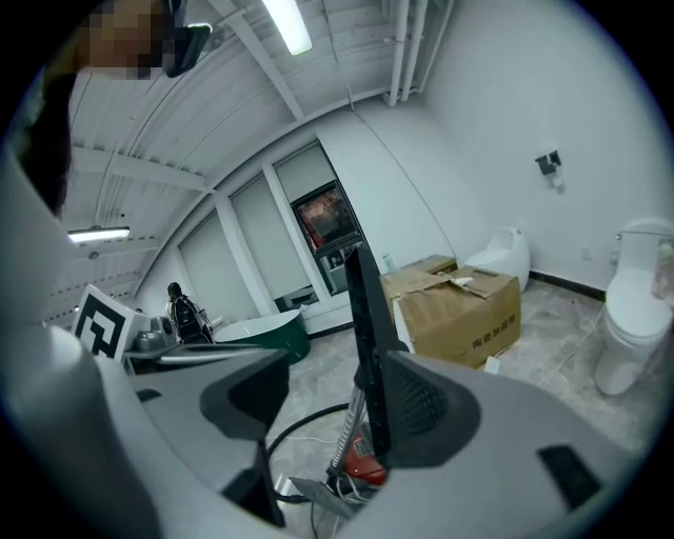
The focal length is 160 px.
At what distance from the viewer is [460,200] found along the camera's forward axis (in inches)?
58.36

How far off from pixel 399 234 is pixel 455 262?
68.7 cm

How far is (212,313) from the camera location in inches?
97.84

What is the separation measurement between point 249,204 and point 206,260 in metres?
1.30

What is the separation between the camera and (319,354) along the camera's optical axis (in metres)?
1.70

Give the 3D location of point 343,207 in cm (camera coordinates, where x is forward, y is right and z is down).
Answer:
(203.5, 6.7, -83.6)

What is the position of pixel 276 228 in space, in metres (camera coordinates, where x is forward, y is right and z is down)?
(2.079, -0.864, -0.575)

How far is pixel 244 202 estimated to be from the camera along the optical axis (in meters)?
2.10

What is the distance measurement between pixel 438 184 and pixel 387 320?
6.694 ft

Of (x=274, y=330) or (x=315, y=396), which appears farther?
(x=274, y=330)

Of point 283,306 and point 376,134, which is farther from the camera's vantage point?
point 283,306

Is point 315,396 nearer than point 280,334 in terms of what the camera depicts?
Yes

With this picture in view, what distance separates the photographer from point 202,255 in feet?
7.65

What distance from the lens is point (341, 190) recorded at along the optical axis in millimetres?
1974

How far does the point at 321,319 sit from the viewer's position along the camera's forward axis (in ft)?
6.66

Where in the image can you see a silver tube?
(352, 416)

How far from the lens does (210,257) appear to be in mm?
2306

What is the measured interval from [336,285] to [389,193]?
1.38m
